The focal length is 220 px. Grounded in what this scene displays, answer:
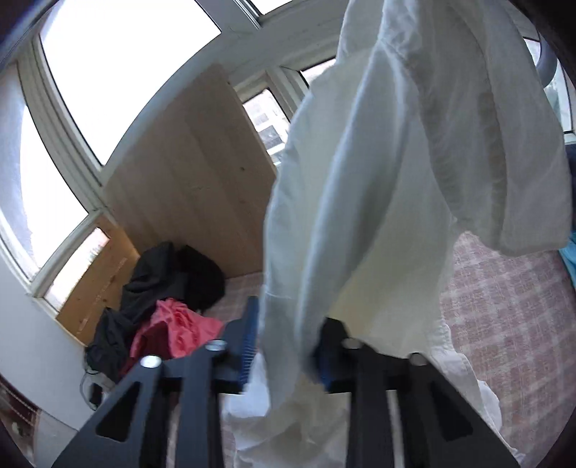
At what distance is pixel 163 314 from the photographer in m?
0.364

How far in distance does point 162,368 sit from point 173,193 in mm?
453

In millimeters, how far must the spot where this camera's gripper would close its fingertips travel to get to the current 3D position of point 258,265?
339

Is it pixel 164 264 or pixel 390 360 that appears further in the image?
pixel 164 264

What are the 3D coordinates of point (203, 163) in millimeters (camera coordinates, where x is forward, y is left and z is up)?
(379, 153, 150)

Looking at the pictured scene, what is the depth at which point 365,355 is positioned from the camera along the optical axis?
0.068 metres

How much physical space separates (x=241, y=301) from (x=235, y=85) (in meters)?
0.410

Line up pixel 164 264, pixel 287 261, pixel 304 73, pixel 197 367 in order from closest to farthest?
pixel 197 367, pixel 287 261, pixel 304 73, pixel 164 264

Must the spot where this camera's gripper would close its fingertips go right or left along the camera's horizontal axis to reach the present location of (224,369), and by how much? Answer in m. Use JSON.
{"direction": "left", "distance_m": 0.020}

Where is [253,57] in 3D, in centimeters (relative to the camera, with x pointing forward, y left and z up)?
(27.0, 5.1, 31.1)

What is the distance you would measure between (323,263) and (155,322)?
1.373 feet

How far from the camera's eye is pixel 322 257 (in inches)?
3.20

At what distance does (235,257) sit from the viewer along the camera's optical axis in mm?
473

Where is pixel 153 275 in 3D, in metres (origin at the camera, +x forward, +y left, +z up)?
(0.476, 0.323, -0.079)

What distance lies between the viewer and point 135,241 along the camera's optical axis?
58.0 centimetres

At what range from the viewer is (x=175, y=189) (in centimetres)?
43.0

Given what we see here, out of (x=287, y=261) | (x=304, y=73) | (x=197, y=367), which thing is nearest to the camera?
(x=197, y=367)

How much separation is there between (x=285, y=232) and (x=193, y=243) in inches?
18.06

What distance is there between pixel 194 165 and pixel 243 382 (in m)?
0.412

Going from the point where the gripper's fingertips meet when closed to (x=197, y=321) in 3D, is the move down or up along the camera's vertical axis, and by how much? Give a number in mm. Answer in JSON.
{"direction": "down", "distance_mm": 116}

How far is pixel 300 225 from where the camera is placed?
8.9 cm

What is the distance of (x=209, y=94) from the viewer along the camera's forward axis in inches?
12.01

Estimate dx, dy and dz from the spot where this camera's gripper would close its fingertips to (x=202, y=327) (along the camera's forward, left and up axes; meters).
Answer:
(0.246, 0.155, -0.123)

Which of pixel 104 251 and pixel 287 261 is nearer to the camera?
pixel 287 261

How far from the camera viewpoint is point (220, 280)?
0.489 meters

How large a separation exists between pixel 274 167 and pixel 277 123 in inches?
5.51

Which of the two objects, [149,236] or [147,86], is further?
[149,236]
